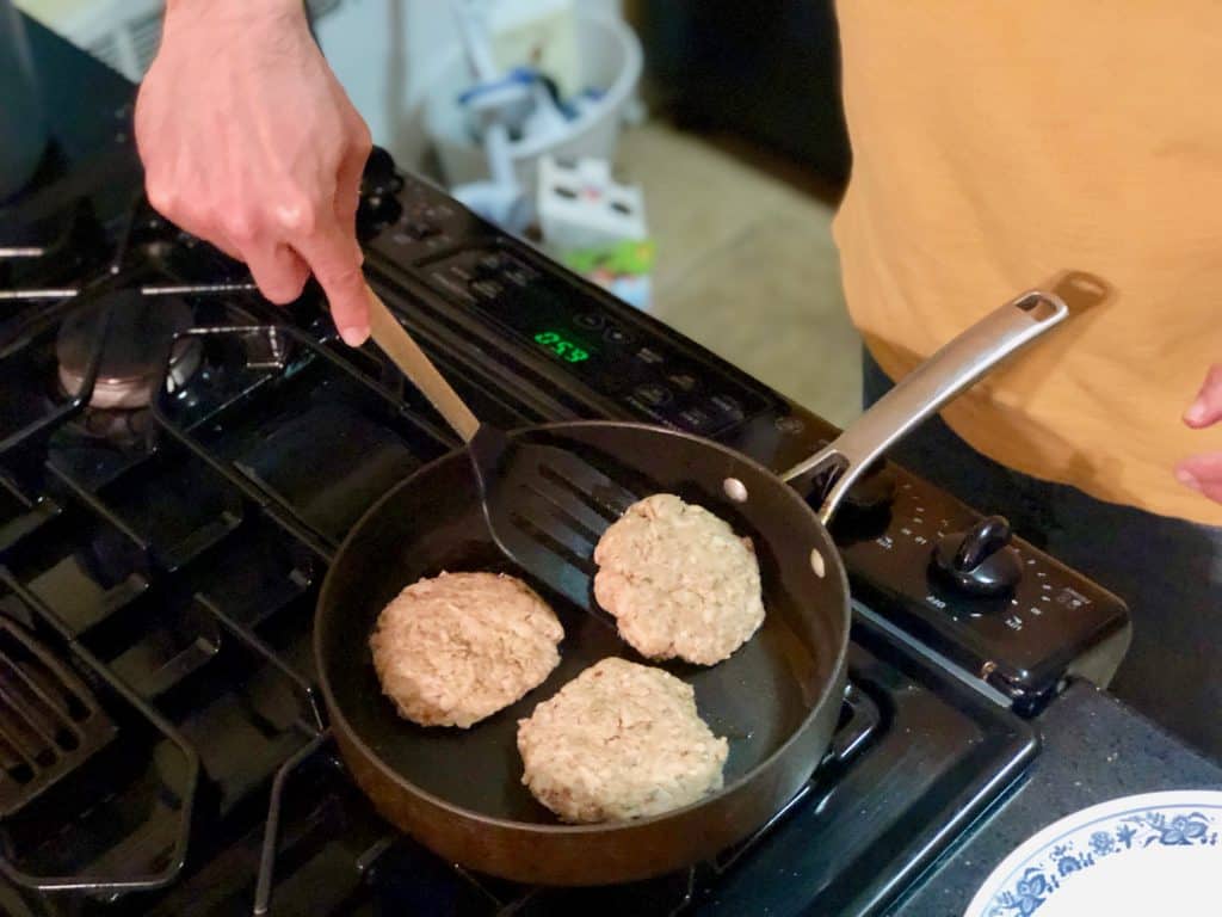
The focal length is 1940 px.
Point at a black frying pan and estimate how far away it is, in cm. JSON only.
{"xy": [729, 696], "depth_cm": 100.7}
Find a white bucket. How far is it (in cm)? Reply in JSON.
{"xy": [575, 136], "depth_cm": 224.7}
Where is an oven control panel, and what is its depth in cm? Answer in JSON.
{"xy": [716, 400], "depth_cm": 111.2}
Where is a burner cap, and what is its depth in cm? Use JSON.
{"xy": [125, 348], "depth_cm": 113.2}
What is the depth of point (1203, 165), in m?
1.03
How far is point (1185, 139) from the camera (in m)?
1.03
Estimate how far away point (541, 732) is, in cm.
96.8
